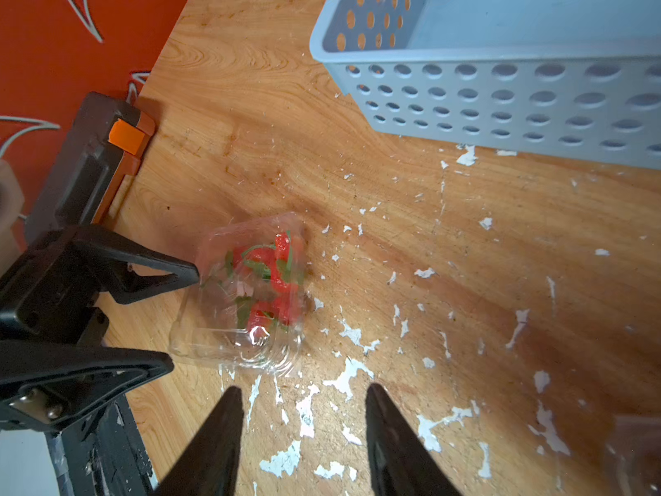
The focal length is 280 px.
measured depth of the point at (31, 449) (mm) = 345
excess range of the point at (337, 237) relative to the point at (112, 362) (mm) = 85
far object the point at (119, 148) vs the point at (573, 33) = point at (119, 148)
